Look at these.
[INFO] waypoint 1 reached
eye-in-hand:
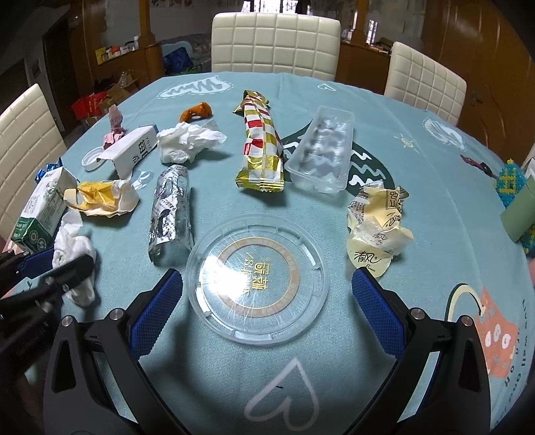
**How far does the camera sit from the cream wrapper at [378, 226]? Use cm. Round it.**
13 centimeters

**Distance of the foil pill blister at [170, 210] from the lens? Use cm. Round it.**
13 centimeters

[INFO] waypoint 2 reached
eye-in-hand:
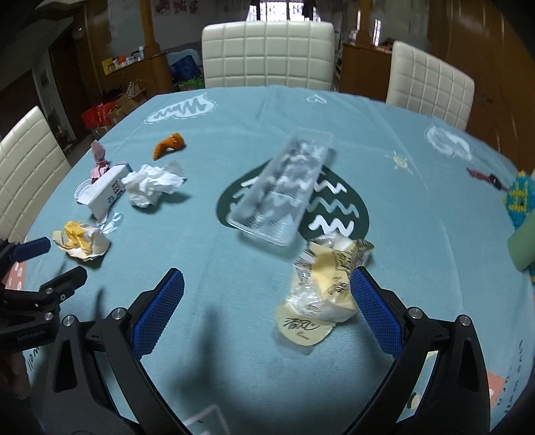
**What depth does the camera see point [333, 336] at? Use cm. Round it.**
12 centimeters

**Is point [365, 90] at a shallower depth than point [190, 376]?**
no

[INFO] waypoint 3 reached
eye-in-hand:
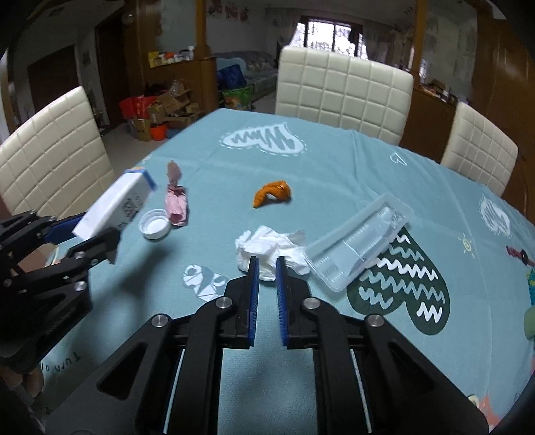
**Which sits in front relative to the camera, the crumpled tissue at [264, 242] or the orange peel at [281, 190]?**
the crumpled tissue

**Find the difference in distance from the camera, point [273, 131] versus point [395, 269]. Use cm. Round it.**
22 centimeters

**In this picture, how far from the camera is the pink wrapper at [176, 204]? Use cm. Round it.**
23 centimeters

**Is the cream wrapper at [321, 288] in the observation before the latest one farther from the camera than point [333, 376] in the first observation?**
yes

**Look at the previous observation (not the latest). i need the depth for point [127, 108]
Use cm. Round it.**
164 centimeters

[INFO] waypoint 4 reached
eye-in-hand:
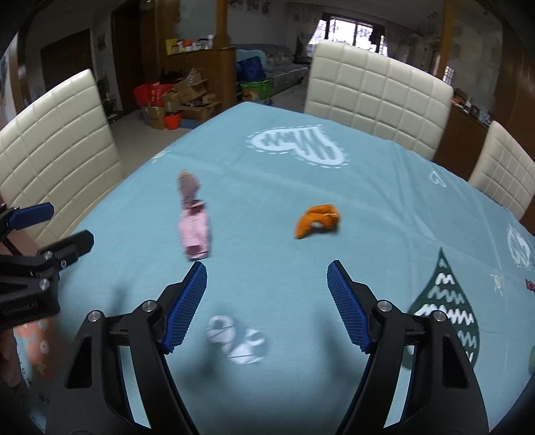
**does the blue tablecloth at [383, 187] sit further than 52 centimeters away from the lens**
no

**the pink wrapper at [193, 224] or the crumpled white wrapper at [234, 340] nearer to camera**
the crumpled white wrapper

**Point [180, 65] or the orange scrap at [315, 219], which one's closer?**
the orange scrap at [315, 219]

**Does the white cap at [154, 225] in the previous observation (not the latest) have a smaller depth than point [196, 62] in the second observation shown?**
yes

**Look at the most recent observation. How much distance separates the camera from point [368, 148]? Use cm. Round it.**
35 centimeters

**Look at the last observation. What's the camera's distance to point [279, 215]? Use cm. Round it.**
22 centimeters

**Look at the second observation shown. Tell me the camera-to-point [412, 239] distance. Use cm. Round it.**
17 centimeters

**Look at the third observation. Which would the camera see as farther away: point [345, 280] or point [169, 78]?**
point [169, 78]

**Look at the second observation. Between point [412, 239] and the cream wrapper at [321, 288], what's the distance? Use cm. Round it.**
12 centimeters

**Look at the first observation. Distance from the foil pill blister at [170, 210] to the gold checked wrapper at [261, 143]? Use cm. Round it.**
9 centimeters

